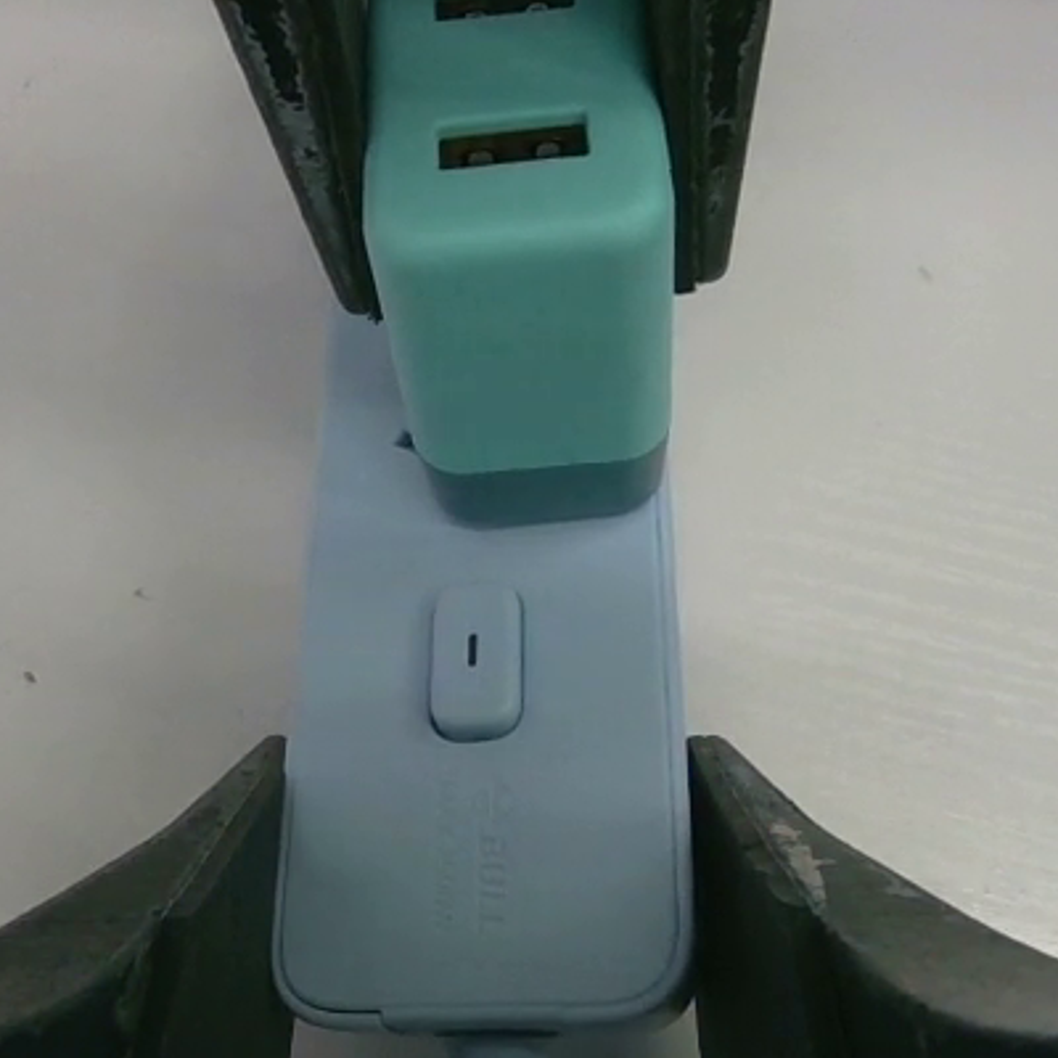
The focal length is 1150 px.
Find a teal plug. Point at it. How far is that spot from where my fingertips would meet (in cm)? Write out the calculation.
Where the fingertips would meet: at (500, 761), depth ≈ 14.9 cm
Teal plug: at (517, 152), depth ≈ 9.5 cm
Ahead = object depth − fingertip depth = 9.5 − 14.9 = -5.4 cm
Right of the fingertips ≈ 0.2 cm
Down from the fingertips ≈ -5.7 cm
Straight-line distance = √(ahead² + right² + down²) = √((-5.4)² + 0.2² + (-5.7)²) = 7.9 cm
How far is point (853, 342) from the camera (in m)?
0.19
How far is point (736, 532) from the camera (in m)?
0.18
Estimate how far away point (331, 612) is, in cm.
12.7
